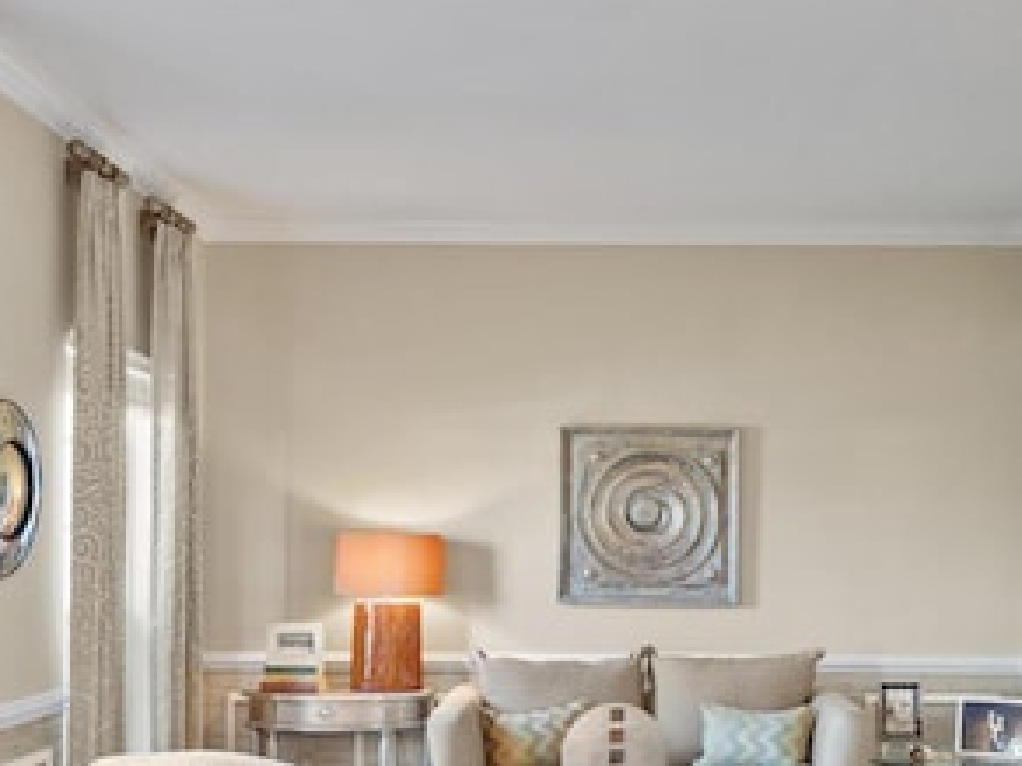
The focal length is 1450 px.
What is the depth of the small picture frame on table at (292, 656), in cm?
637.9
